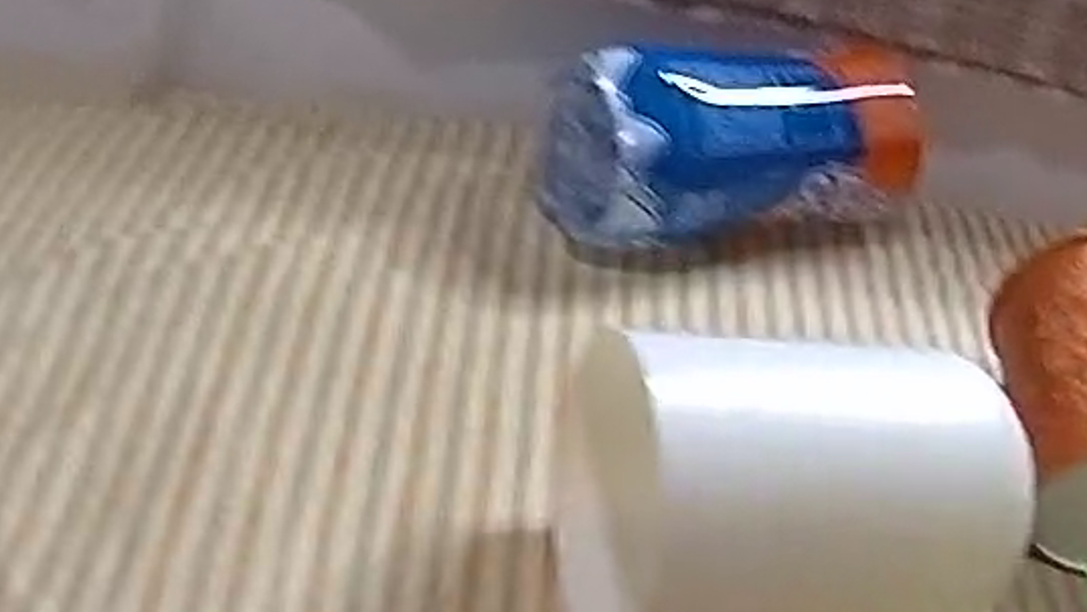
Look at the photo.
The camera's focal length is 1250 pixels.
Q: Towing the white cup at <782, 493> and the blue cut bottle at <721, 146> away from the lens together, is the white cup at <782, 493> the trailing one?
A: yes
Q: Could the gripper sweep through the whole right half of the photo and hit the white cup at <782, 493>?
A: yes
